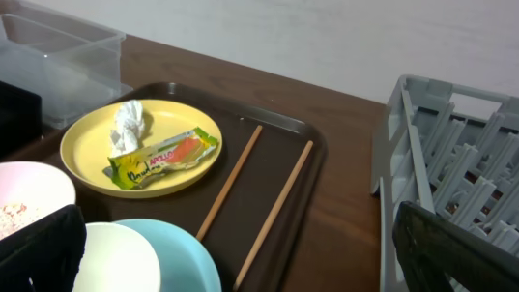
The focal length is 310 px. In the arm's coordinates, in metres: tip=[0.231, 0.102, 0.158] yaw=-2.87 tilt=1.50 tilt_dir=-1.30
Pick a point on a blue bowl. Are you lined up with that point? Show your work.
Blue bowl: pixel (187, 258)
Going straight down, the gripper lands: below the image
Error right in the image ~ -0.024 m
Error up in the image ~ 0.074 m
Image right, in the arm's axes = (cos(yaw), sin(yaw)) = (cos(-2.87), sin(-2.87)) = (-0.963, -0.268)
Image up, in the arm's axes = (-sin(yaw), cos(yaw)) = (0.268, -0.963)
Move = error right * image right + error up * image up = -0.024 * (-0.963, -0.268) + 0.074 * (0.268, -0.963) = (0.043, -0.065) m
Target = tip + move = (0.231, 0.102) + (0.043, -0.065) = (0.274, 0.037) m
Length of the move = sqrt(0.043**2 + (-0.065)**2) = 0.078 m
Lined up (within 0.02 m)? 0.078 >= 0.02, so no
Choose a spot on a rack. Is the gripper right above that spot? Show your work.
Rack: pixel (468, 157)
Going straight down, the gripper lands: below the image
Error right in the image ~ 0.236 m
Error up in the image ~ 0.184 m
Image right, in the arm's axes = (cos(yaw), sin(yaw)) = (cos(-2.87), sin(-2.87)) = (-0.963, -0.268)
Image up, in the arm's axes = (-sin(yaw), cos(yaw)) = (0.268, -0.963)
Move = error right * image right + error up * image up = 0.236 * (-0.963, -0.268) + 0.184 * (0.268, -0.963) = (-0.178, -0.240) m
Target = tip + move = (0.231, 0.102) + (-0.178, -0.240) = (0.053, -0.138) m
Length of the move = sqrt((-0.178)**2 + (-0.240)**2) = 0.299 m
Lined up (within 0.02 m)? 0.299 >= 0.02, so no
